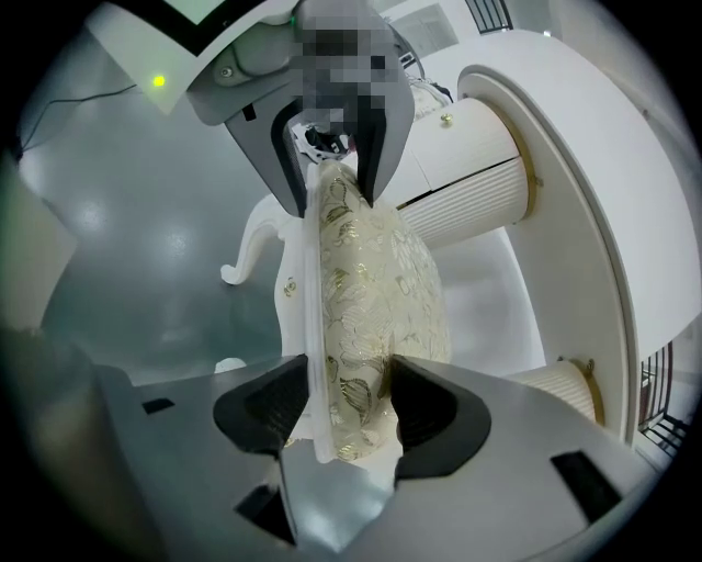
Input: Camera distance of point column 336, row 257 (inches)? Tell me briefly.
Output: The depth at point column 336, row 257 is 4.0 inches.
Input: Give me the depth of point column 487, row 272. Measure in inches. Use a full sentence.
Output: The range from the camera to point column 487, row 272 is 22.5 inches.
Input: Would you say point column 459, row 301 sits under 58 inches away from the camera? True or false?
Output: true
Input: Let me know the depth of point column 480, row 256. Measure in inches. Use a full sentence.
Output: Point column 480, row 256 has a depth from the camera of 23.1 inches.
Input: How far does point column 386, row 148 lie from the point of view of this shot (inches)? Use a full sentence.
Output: The camera is separated from point column 386, row 148 by 3.7 inches.
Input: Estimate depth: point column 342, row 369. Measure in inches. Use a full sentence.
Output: Relative to the camera, point column 342, row 369 sits at a depth of 3.4 inches.
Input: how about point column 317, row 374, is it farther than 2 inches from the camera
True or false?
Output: true
